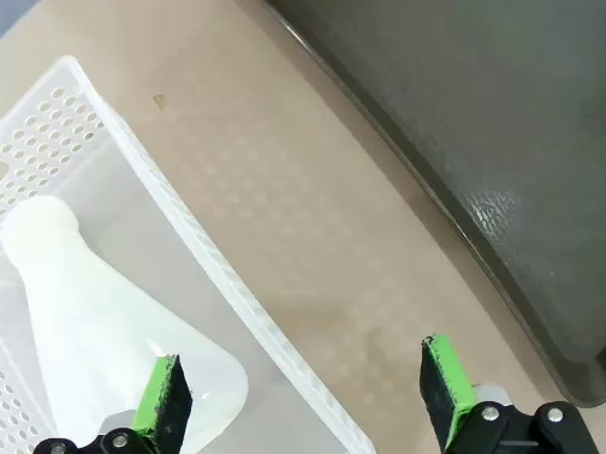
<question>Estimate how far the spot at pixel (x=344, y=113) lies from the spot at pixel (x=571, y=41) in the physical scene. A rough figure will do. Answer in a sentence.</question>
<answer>They're about 18 cm apart.</answer>
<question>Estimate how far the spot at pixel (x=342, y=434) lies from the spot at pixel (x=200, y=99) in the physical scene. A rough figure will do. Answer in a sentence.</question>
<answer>They're about 21 cm apart.</answer>
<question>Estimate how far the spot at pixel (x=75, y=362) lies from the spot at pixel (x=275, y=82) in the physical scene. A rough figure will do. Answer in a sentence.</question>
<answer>They're about 20 cm apart.</answer>
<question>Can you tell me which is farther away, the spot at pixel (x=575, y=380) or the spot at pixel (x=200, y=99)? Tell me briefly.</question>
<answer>The spot at pixel (x=200, y=99), I'd say.</answer>
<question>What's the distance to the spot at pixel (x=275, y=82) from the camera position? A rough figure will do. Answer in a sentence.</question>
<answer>That's 26 cm.</answer>
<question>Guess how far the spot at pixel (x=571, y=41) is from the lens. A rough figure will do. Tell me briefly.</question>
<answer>Approximately 24 cm.</answer>
